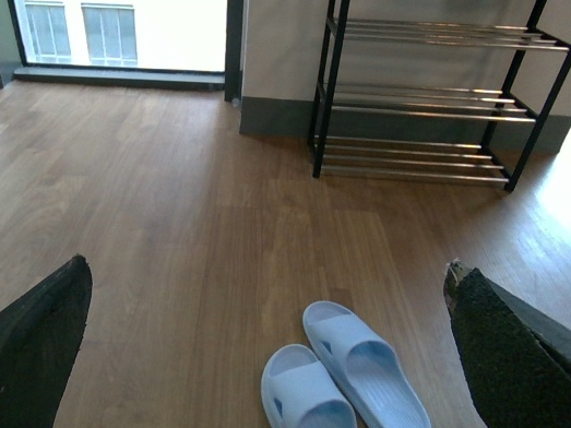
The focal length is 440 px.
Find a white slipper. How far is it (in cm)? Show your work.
Position in the image: (304, 403)
Endpoints: (261, 390), (337, 390)
Span in the image = 337 - 261 = 76 px
True span ~ 10.0 cm
Depth = focal length * true span / span in the image = 440 * 10.0 / 76 = 57.9 cm
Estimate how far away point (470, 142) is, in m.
1.20
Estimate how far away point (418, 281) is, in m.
0.76
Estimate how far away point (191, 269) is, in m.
0.79
